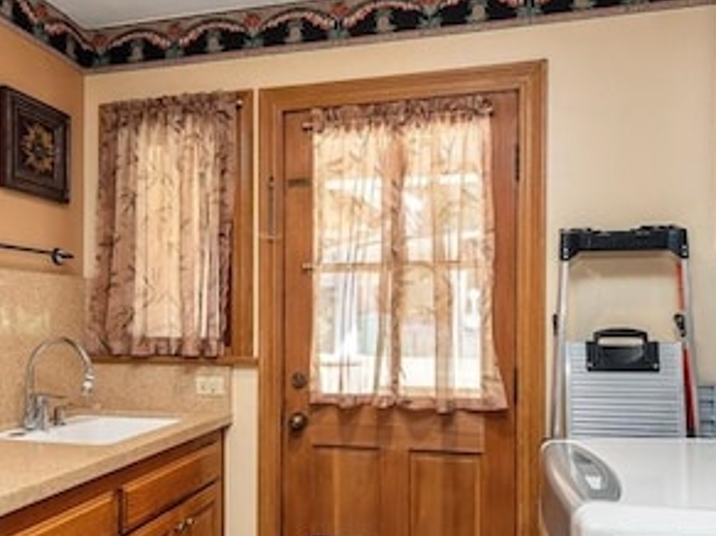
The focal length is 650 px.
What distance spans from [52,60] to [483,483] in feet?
7.21

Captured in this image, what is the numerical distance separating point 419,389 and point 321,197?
0.77 metres

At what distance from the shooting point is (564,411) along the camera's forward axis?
2063 millimetres

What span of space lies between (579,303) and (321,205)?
945mm

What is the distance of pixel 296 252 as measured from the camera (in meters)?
2.39

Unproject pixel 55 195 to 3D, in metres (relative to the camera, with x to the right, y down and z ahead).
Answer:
(-1.14, -0.26, 2.39)

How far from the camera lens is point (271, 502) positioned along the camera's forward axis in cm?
231

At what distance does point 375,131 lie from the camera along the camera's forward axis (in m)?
2.33

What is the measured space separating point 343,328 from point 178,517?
0.84 meters

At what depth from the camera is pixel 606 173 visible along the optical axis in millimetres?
2221

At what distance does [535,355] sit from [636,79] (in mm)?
953

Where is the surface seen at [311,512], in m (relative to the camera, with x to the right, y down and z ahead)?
(-0.18, 0.91, 2.30)

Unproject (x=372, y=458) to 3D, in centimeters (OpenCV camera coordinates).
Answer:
(4, 69, 228)

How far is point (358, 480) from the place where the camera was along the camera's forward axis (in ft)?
7.47

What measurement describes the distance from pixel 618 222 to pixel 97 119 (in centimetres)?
199

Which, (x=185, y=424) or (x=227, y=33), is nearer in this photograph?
(x=185, y=424)

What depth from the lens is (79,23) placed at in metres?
2.55

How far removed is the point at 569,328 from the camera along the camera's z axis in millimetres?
2190

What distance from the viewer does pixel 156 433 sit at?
1.89 m
